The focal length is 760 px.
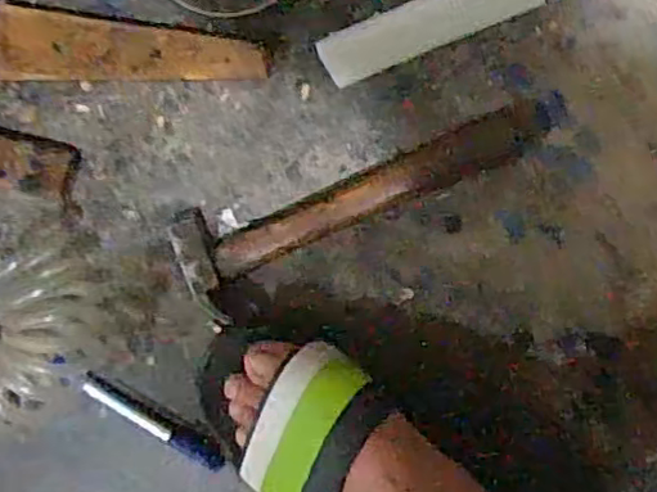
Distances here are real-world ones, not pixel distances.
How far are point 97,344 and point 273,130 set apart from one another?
7.33 inches

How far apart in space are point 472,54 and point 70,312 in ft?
1.039

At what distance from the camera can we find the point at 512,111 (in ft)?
1.643

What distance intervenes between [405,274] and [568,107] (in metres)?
0.159

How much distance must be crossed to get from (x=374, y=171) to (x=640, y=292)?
0.199 meters

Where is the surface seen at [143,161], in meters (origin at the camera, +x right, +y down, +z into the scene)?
(-0.122, -0.058, 0.544)

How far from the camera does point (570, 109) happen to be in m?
0.494

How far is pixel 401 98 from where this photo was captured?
510mm

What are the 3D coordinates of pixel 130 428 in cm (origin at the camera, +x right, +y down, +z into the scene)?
(-13.0, 12.3, 55.1)

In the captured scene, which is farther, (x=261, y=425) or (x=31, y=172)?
(x=31, y=172)

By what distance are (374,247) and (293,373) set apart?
0.327 ft

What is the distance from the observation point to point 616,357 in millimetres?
492

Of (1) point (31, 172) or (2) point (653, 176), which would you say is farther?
(1) point (31, 172)

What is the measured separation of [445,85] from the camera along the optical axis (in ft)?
1.658

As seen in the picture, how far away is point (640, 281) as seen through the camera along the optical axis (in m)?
0.490

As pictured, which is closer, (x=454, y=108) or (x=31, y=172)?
(x=454, y=108)

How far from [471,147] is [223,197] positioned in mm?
172

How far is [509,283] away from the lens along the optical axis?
510 millimetres

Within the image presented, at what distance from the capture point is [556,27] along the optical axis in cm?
48.9

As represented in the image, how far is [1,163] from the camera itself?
56.4cm

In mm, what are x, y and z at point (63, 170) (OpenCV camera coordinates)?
(-174, -52, 550)
